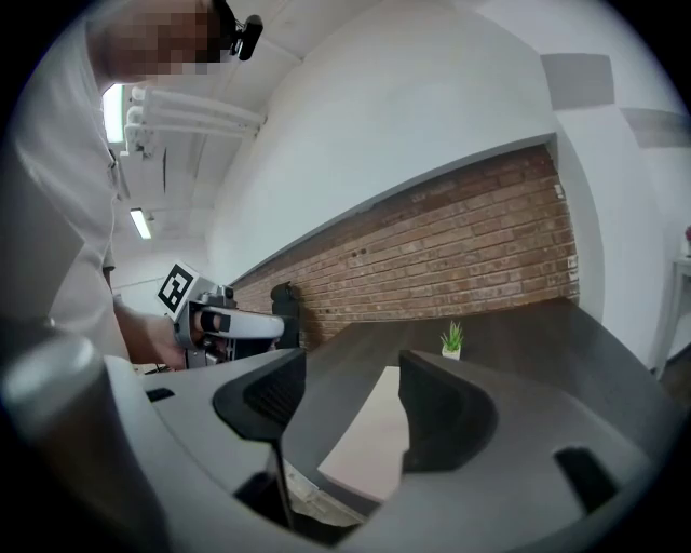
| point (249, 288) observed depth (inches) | 87.9 |
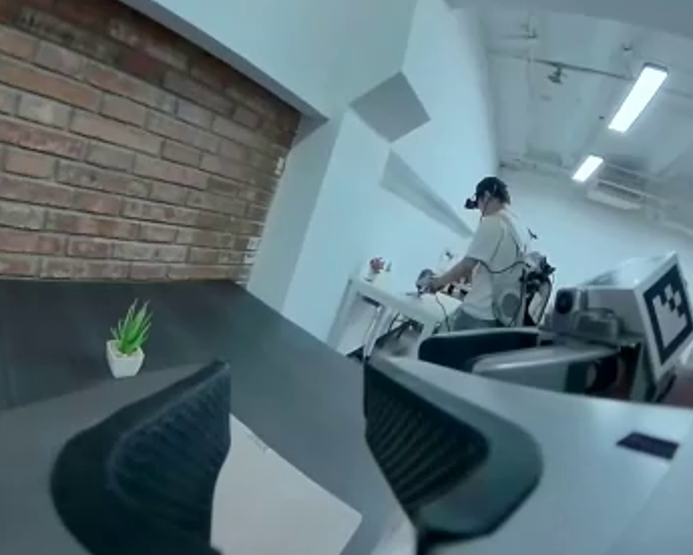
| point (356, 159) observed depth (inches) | 43.3 |
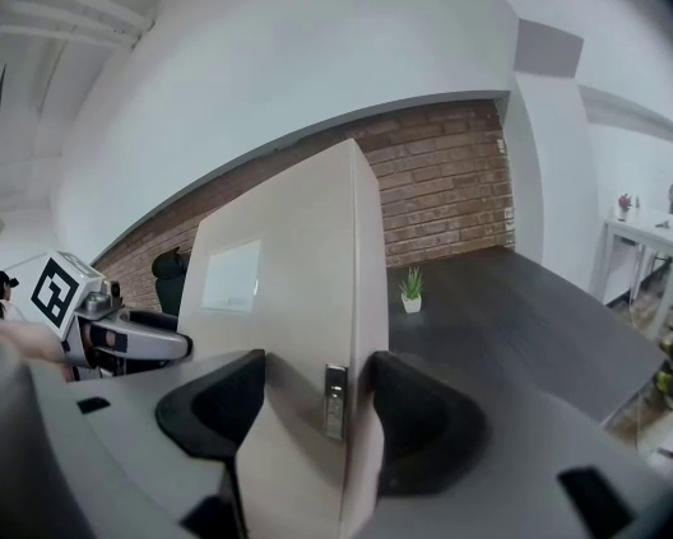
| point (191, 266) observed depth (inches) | 6.1 |
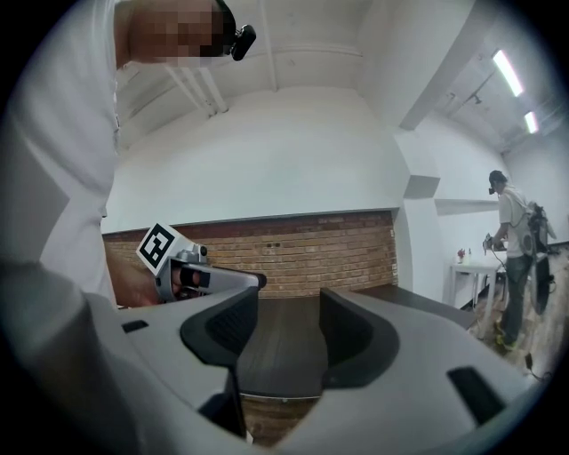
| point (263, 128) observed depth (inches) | 45.7 |
